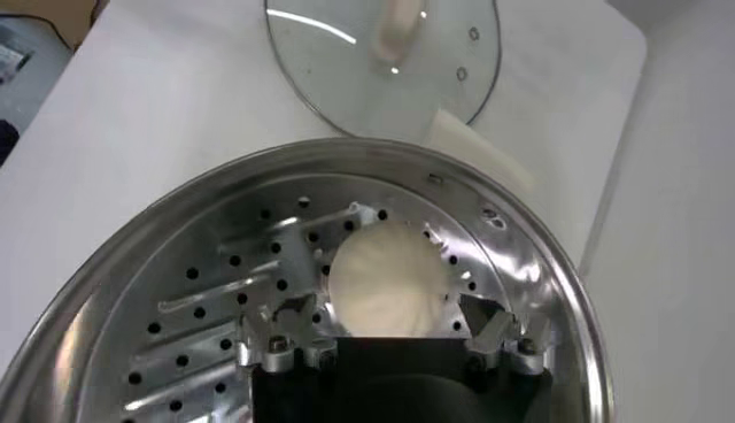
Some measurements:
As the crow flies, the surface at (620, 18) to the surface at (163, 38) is sixty centimetres.
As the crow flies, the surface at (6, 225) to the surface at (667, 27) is eighty-four centimetres.
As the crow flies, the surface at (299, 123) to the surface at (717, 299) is forty-four centimetres.
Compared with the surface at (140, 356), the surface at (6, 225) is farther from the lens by eleven centimetres.
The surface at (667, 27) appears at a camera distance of fifty-six centimetres.
